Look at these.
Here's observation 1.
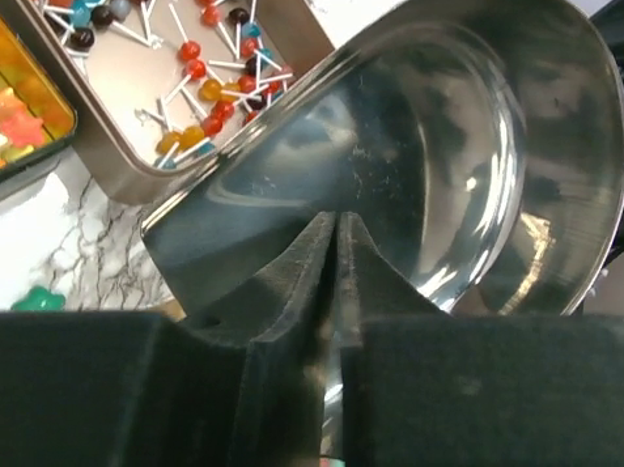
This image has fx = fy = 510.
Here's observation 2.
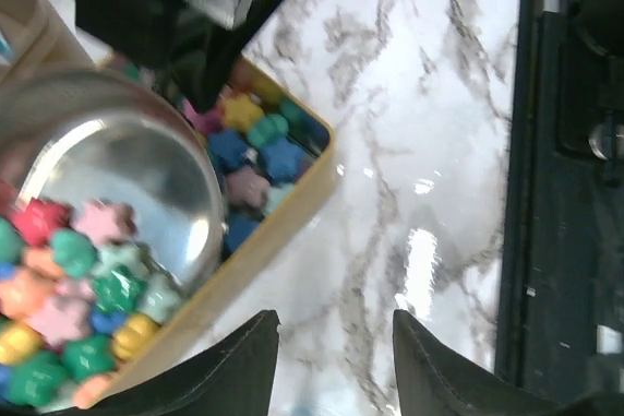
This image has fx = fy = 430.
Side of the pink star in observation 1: left.
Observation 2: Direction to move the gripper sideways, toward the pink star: left.
